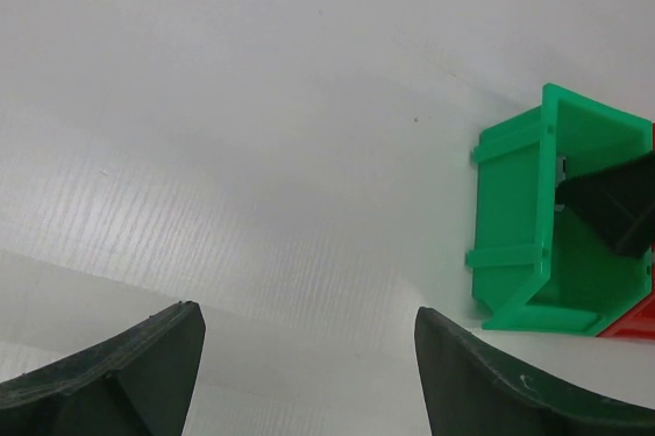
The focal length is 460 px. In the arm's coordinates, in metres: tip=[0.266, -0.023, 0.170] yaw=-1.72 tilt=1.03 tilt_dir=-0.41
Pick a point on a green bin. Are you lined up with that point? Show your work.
Green bin: pixel (547, 276)
Where the gripper would land if lowered vertically: (219, 306)
Gap right in the image ≈ 0.205 m
Gap up in the image ≈ 0.022 m
Image right, in the arm's axes = (cos(yaw), sin(yaw)) = (cos(-1.72), sin(-1.72)) = (-0.149, -0.989)
Image up, in the arm's axes = (-sin(yaw), cos(yaw)) = (0.989, -0.149)
Move = gap right * image right + gap up * image up = 0.205 * (-0.149, -0.989) + 0.022 * (0.989, -0.149) = (-0.009, -0.206) m
Target = tip + move = (0.266, -0.023) + (-0.009, -0.206) = (0.257, -0.229) m
Distance to move = sqrt((-0.009)^2 + (-0.206)^2) = 0.206 m
Lined up (within 0.02 m)? 0.206 >= 0.02, so no
